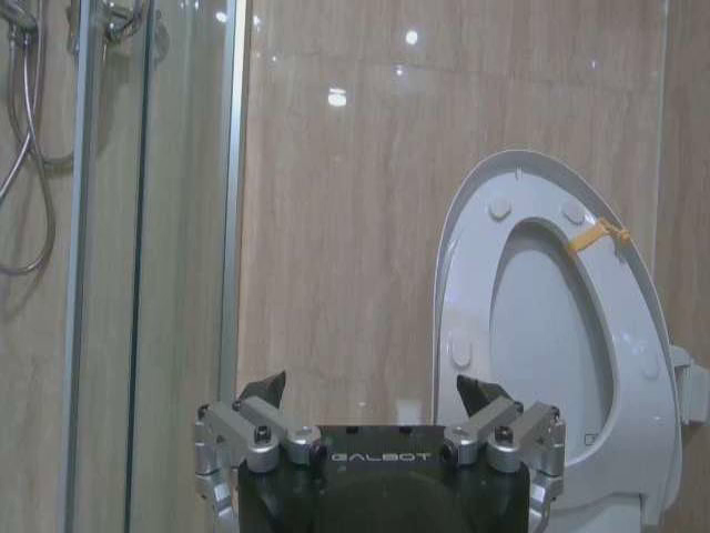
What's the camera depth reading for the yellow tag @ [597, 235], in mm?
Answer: Around 616 mm.
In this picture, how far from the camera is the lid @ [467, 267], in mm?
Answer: 596 mm.
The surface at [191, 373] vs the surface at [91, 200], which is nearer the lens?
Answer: The surface at [91, 200], it seems.
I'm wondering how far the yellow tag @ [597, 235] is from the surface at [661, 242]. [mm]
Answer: I'd say 474 mm.
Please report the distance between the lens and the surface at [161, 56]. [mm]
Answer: The depth is 514 mm.
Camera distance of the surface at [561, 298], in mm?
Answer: It's roughly 636 mm from the lens.
